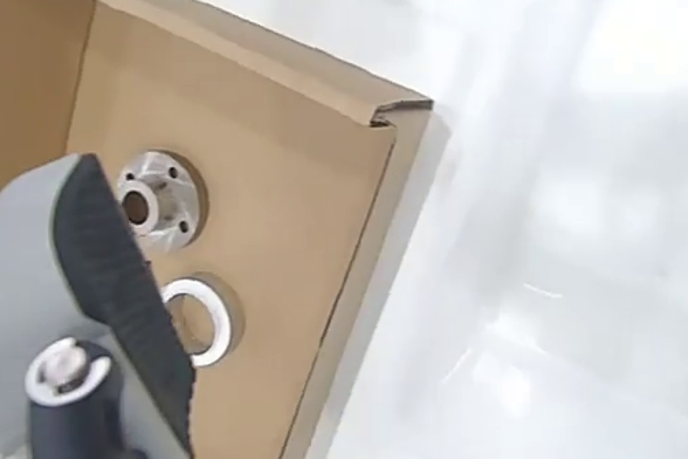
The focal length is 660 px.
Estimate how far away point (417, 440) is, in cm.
33.7
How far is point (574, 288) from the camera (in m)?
0.299
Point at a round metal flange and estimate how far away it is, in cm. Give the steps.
Location: (156, 185)
Opposite edges: (139, 155), (185, 245)
Size in pixels = sqrt((185 - 139)**2 + (245 - 155)**2) = 101 px
Actual size ~ 5.5 cm
Distance = focal length * actual size / size in pixels = 660 * 5.5 / 101 = 35.9 cm
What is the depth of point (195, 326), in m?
0.369
